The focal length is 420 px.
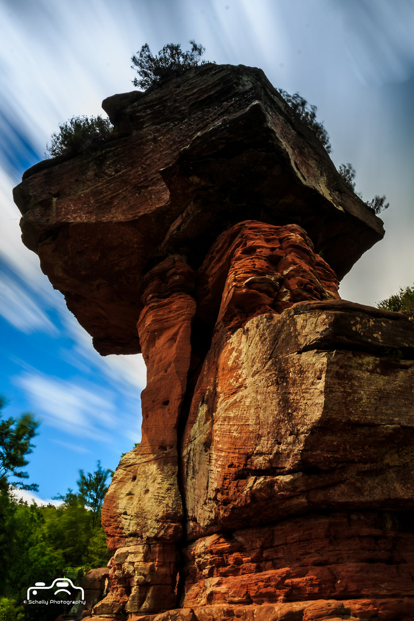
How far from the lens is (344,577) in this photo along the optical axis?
17.9 feet

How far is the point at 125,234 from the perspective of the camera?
38.9ft

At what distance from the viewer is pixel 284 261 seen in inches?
349

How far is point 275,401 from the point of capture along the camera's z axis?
668 cm

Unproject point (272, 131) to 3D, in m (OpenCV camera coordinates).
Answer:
(1.52, -4.18, 9.91)

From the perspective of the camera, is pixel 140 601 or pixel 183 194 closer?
pixel 140 601

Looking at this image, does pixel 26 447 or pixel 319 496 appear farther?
pixel 26 447

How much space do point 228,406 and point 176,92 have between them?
958 cm

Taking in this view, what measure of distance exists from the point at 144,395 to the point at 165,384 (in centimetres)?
79

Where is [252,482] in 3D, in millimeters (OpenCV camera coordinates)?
(695, 2619, 6457)

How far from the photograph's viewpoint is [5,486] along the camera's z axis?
12.8 m

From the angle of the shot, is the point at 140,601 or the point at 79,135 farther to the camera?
the point at 79,135

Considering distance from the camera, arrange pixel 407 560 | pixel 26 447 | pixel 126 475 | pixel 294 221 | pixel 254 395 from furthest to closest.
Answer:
pixel 26 447 → pixel 294 221 → pixel 126 475 → pixel 254 395 → pixel 407 560

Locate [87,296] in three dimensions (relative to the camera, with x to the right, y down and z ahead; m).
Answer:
(-3.80, -0.43, 13.45)

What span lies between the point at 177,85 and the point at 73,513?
22.1 metres

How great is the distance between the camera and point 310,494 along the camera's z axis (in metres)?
5.98

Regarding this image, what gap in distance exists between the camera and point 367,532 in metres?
5.84

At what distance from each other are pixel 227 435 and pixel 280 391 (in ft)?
4.34

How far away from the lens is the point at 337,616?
4.95 m

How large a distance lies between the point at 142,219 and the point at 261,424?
706 centimetres

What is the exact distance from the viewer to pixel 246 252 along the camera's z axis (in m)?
9.23

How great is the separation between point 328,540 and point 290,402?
6.28 ft

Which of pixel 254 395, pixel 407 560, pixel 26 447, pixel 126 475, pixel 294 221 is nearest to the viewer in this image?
pixel 407 560
